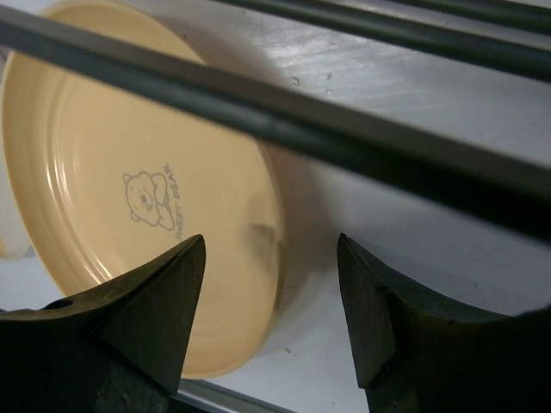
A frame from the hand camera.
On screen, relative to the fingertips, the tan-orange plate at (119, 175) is higher.
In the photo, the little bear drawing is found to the left of the gripper.
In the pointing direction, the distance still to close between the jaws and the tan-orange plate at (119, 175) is 55 millimeters.
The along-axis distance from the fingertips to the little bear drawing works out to 45 millimeters.
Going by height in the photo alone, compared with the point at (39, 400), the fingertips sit higher.
